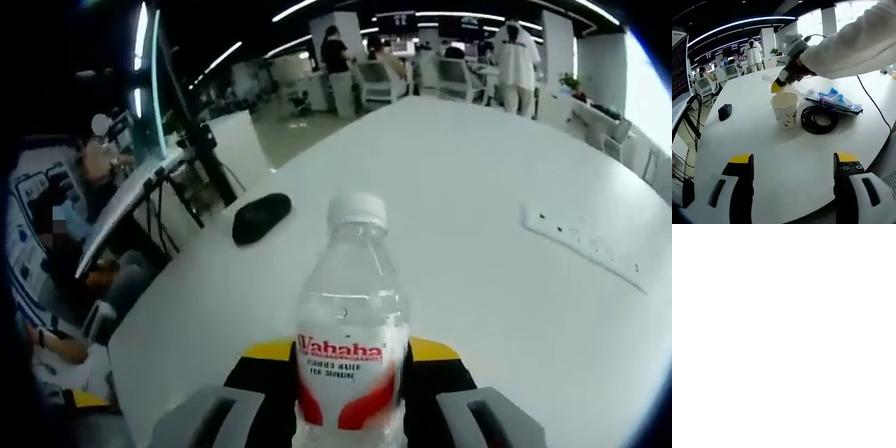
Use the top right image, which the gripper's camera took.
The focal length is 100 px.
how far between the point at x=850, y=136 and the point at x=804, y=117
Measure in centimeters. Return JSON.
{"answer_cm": 14.3}
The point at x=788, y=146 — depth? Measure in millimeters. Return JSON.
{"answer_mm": 222}
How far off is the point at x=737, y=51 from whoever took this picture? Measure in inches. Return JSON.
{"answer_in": 98.4}
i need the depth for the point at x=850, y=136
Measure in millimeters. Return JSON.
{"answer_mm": 210}
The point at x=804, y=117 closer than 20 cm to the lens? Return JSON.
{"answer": false}
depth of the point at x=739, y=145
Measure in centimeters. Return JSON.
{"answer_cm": 23.7}
